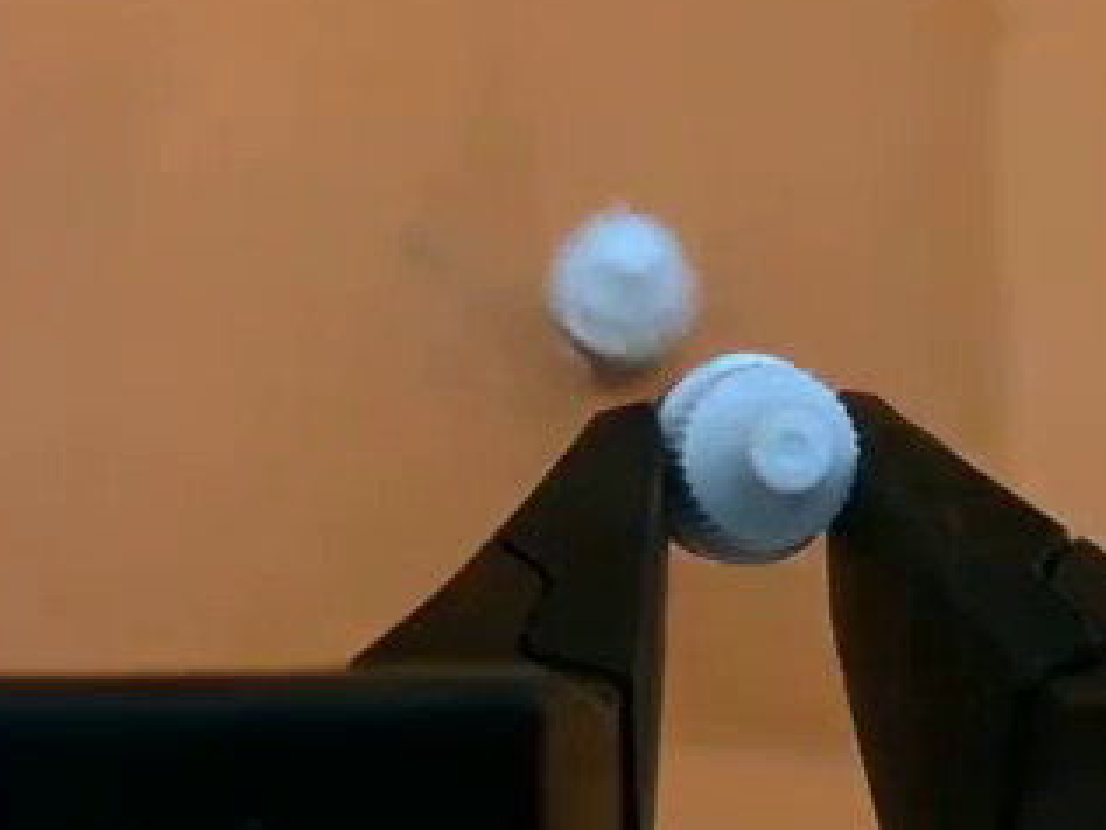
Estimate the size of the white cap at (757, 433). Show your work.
Actual span ≈ 1.7 cm
Endpoints: (757, 355), (757, 562)
Span in pixels = 562 − 355 = 207 px
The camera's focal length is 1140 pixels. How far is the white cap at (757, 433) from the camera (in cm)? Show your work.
Distance = focal length × actual span / span in pixels = 1140 × 1.7 / 207 = 9.4 cm
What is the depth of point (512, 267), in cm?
17.7
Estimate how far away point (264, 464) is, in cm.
16.7
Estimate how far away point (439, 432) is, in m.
0.169
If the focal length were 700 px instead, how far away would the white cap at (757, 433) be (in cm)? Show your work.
Distance = focal length × actual span / span in pixels = 700 × 1.7 / 207 = 5.7 cm
